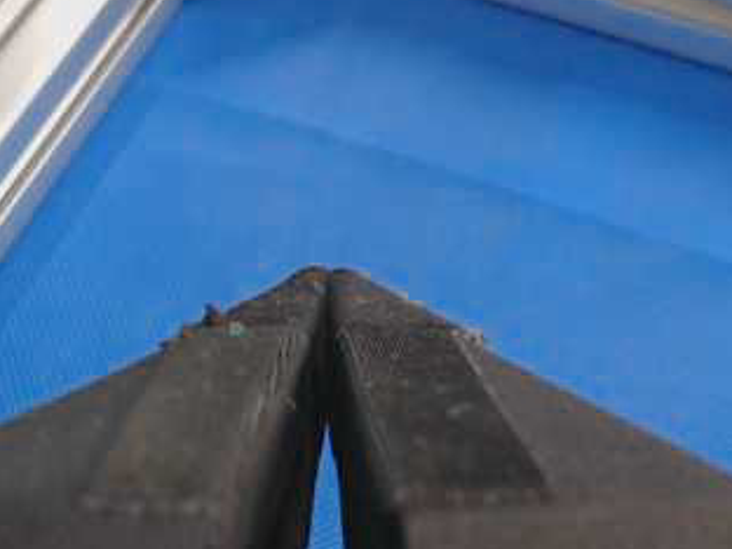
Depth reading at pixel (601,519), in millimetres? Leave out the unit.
74

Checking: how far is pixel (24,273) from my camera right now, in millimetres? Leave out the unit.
278

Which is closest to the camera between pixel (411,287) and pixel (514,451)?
pixel (514,451)

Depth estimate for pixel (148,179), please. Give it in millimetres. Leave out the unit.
296

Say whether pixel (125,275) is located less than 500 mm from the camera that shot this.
yes

